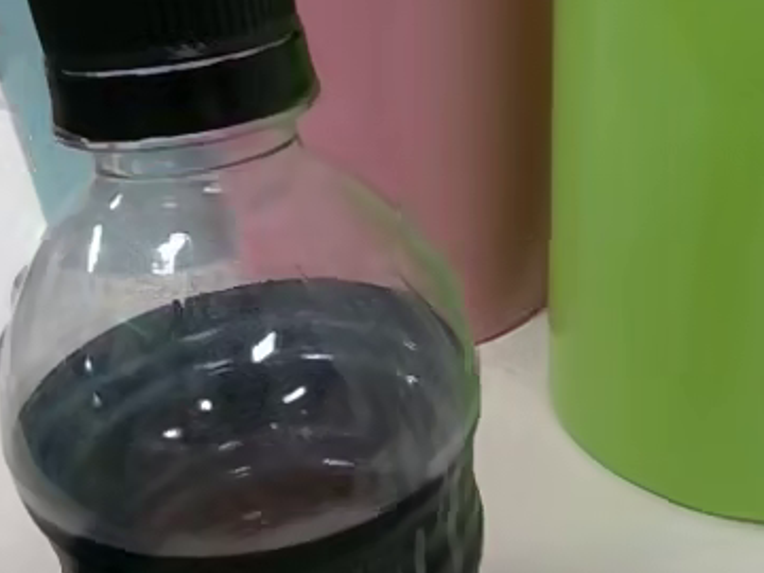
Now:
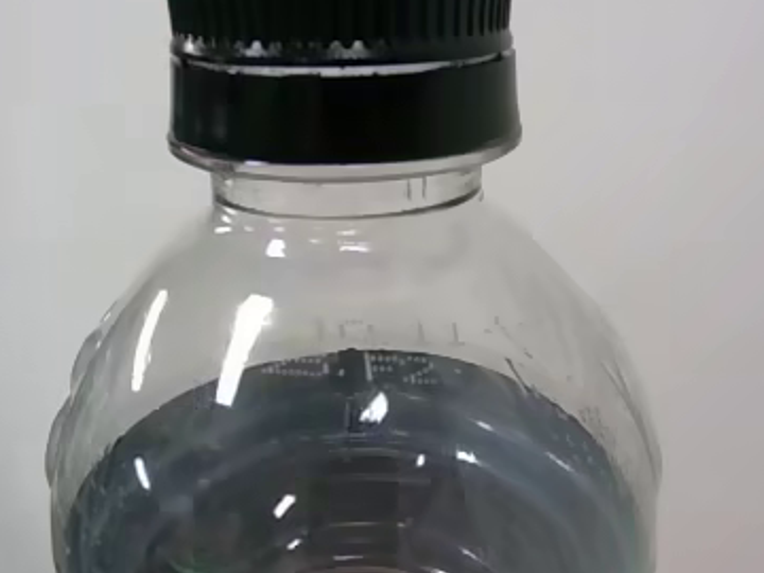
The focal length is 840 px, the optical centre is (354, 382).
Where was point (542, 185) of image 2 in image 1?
out of view
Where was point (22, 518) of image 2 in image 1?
out of view
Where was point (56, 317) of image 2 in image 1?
out of view
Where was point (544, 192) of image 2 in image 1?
out of view
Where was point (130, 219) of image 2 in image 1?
out of view
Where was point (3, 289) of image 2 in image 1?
out of view
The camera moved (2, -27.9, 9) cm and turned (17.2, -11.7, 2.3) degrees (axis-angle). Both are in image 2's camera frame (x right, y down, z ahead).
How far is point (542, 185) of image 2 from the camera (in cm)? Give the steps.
Same point in image 1: out of view, so can't triangulate
Depth ≈ 27.4 cm
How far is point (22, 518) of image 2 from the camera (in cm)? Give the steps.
Same point in image 1: out of view, so can't triangulate
Depth ≈ 87.5 cm
